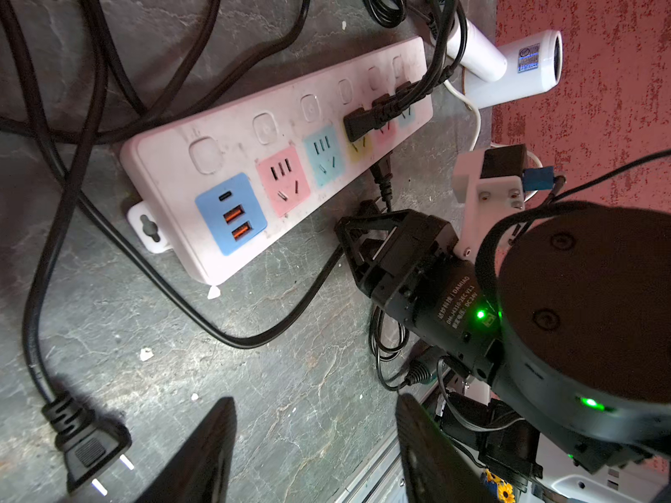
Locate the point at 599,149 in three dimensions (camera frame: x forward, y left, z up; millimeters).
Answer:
(541, -471, 173)

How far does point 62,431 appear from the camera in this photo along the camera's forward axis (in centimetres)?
11.9

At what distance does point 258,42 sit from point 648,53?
0.644 m

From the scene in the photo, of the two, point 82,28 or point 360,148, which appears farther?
point 360,148

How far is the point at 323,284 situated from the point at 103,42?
205 millimetres

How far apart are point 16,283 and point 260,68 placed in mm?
176

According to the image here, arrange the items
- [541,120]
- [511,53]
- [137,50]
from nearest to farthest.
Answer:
[137,50] → [511,53] → [541,120]

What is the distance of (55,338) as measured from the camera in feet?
0.405

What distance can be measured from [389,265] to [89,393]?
0.178 metres

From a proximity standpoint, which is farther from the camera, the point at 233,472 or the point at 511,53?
the point at 511,53

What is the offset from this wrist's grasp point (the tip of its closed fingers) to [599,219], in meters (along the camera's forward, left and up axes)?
(0.005, -0.094, 0.060)

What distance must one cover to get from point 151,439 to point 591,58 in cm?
78.6

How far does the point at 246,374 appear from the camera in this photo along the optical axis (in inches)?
8.03

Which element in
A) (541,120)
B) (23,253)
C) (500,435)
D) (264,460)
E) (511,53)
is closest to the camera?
(23,253)

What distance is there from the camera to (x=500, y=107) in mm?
627

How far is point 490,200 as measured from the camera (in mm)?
213

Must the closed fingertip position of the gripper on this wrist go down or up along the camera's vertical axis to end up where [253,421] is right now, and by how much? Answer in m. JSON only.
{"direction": "down", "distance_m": 0.071}

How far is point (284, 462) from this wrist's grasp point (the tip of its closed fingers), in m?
0.191

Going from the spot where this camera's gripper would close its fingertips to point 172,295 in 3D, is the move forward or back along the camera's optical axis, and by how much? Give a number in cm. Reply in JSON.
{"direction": "forward", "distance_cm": 6.2}

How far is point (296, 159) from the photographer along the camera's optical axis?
0.184 m

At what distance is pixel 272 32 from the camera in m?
0.197

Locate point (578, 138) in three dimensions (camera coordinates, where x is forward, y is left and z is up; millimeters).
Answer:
(555, -447, 196)

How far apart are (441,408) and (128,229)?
477 mm

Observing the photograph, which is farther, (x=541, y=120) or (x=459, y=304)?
(x=541, y=120)

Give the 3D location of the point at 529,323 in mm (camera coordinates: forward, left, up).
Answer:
(95, -61, -21)

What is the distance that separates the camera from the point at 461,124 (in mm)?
470

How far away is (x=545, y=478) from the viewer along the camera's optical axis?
0.326 meters
